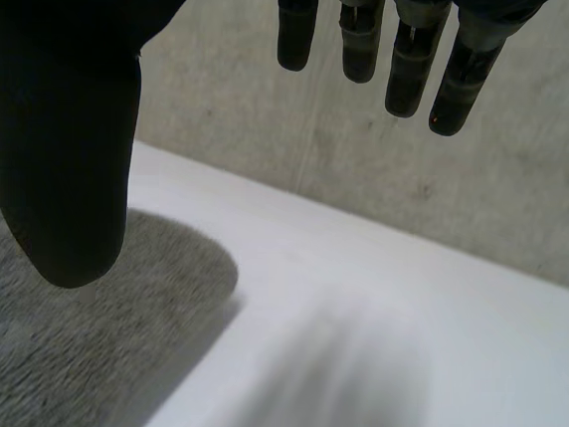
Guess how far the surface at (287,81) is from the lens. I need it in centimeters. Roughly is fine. 67 centimeters.
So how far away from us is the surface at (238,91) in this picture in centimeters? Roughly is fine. 72 centimeters.
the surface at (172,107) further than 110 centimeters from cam No.
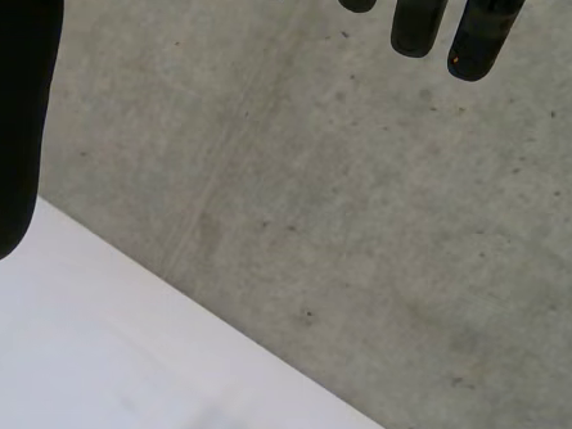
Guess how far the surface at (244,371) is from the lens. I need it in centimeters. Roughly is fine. 64 centimeters.
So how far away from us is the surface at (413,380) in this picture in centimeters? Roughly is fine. 67 centimeters.
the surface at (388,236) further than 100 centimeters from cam No.
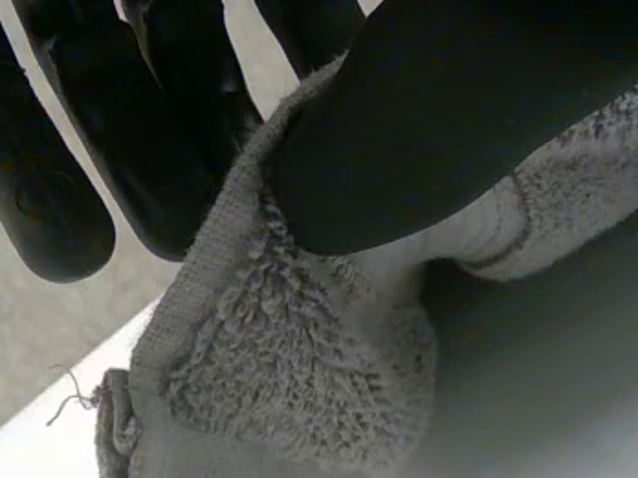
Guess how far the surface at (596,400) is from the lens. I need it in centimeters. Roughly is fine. 24 centimeters.
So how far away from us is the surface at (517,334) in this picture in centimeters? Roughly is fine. 29 centimeters.
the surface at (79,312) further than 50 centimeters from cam Yes.
